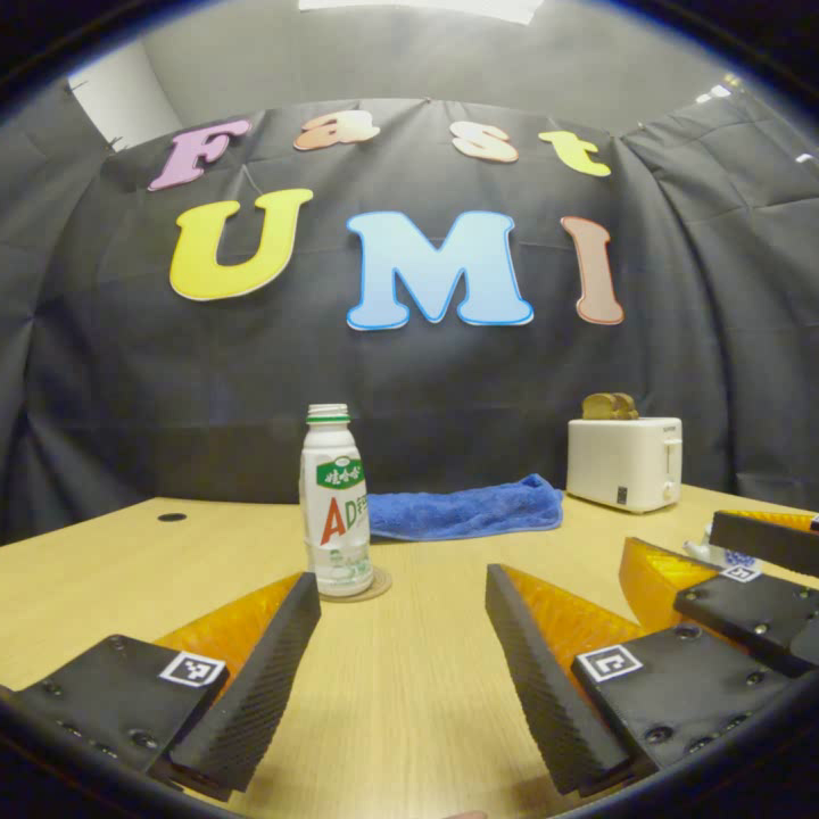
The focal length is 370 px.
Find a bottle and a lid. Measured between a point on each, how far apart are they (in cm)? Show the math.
Bottle: at (332, 476), depth ~ 31.6 cm
Lid: at (328, 413), depth ~ 33.4 cm
Difference across the image ~ 6.3 cm
Depth difference = 33.4 - 31.6 = 1.8 cm
Total distance = sqrt(difference across the image**2 + depth difference**2) = sqrt(6.3**2 + 1.8**2) = 6.6 cm
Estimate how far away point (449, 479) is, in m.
0.725
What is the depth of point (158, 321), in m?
0.662
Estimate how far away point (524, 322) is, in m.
0.719
